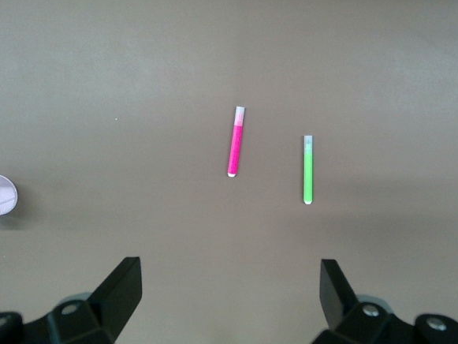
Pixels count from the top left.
Input: Gust hitting the green pen near (307, 148) on its centre-facing side: would it move left or right in the photo?
Output: Right
Input: If the camera turned away from the green pen near (307, 148) by mistake, from which edge of the view would the green pen near (307, 148) leave, left or right?
Output: Right
